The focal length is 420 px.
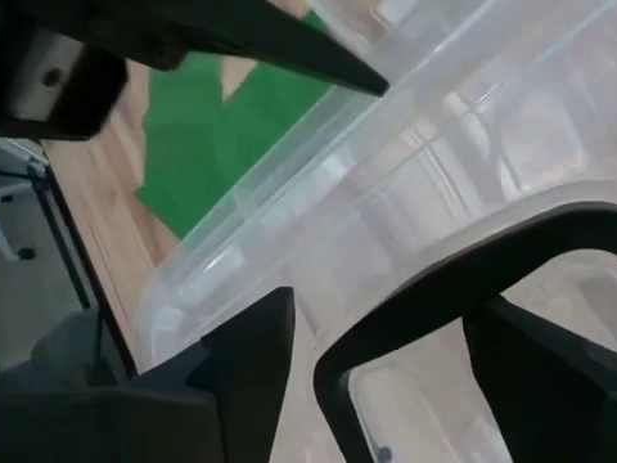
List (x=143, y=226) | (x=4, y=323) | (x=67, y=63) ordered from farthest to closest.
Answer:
(x=4, y=323) > (x=143, y=226) > (x=67, y=63)

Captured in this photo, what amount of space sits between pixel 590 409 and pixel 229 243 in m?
0.326

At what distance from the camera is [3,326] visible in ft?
8.067

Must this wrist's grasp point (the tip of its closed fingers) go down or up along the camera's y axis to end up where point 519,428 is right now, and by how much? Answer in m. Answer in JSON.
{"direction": "down", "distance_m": 0.019}

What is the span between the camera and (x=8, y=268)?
237.7cm

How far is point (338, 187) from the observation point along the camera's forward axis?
298 mm

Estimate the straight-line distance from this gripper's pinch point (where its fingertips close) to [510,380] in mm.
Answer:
36

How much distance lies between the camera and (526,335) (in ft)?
0.241

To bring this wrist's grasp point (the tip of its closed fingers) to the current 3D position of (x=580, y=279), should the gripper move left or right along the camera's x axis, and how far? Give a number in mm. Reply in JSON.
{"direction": "right", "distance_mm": 127}

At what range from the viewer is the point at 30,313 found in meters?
2.266

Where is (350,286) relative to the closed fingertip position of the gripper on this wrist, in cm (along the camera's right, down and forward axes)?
(1.1, 2.0, 19.0)

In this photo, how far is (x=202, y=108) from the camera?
37.3cm

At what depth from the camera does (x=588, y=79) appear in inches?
8.09

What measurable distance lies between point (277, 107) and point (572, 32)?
20.2cm

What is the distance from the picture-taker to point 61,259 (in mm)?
2041

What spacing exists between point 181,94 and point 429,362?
0.310 metres

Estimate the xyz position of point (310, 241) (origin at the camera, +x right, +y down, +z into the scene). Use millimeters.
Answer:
(2, 7, 315)

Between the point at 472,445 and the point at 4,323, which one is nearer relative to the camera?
the point at 472,445

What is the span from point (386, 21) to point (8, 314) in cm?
279.5

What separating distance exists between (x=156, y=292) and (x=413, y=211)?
0.283 m

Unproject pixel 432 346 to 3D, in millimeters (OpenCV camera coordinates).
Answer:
(81, 75, 264)

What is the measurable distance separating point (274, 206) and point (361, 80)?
227 millimetres

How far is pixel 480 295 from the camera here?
9.8 centimetres

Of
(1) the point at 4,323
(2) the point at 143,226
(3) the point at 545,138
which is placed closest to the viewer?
(3) the point at 545,138

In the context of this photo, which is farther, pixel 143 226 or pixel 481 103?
pixel 143 226

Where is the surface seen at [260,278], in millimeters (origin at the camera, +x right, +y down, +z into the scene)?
(-38, 38, 347)

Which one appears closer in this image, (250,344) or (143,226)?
(250,344)
